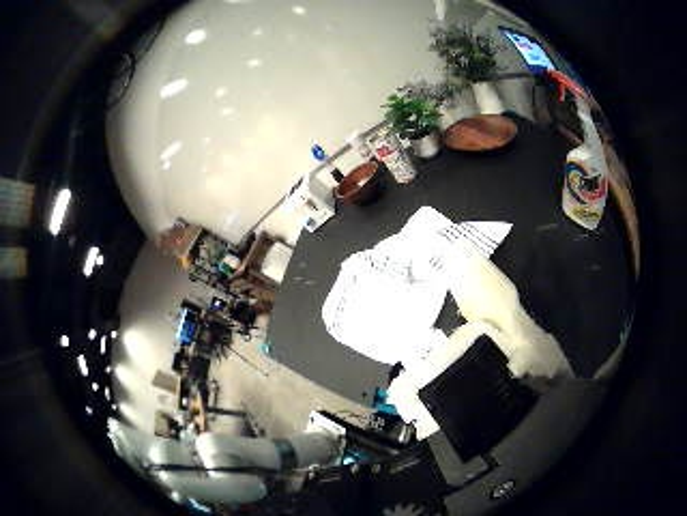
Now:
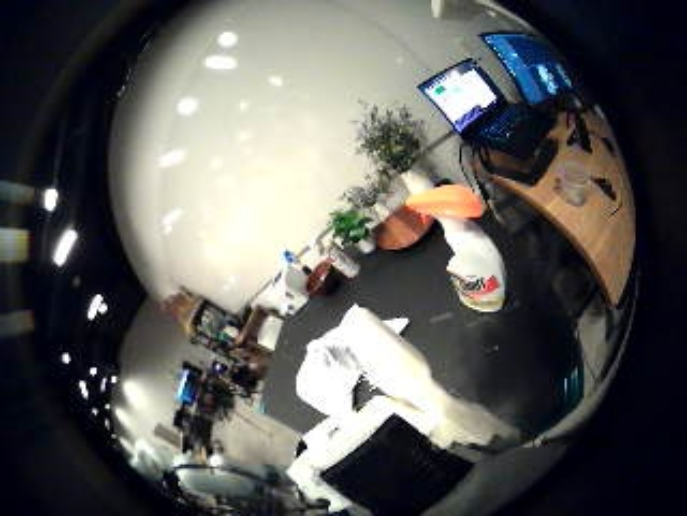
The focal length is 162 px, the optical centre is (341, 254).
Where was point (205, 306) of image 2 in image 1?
[203, 237]
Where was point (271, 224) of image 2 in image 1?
[294, 122]
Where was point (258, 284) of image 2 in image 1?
[265, 208]
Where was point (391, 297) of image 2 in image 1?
[472, 203]
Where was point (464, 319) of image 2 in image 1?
[569, 231]
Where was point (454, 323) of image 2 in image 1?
[559, 235]
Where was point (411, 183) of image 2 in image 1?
[483, 96]
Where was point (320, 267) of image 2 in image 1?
[359, 171]
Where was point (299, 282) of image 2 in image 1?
[323, 193]
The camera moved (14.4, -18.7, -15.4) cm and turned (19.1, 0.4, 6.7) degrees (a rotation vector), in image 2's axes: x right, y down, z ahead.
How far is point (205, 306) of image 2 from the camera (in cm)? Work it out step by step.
Same point in image 1: (203, 237)
Lens distortion: too large to triangulate
Estimated depth ~ 185.2 cm
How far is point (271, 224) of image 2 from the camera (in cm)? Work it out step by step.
Same point in image 1: (294, 122)
Lens distortion: too large to triangulate
Estimated depth ~ 96.4 cm
